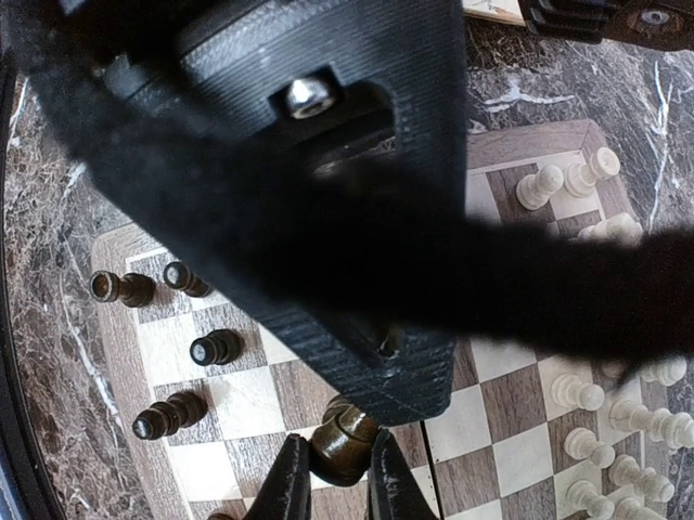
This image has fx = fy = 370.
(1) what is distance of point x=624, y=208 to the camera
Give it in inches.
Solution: Approx. 6.2 inches.
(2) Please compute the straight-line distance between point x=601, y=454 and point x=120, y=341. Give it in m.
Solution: Approx. 0.229 metres.
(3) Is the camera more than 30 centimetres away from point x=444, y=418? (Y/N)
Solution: N.
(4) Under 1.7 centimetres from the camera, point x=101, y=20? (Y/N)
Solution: N.
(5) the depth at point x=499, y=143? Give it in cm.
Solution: Approx. 16.5 centimetres.
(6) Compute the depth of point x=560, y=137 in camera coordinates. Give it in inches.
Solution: Approx. 6.5 inches.
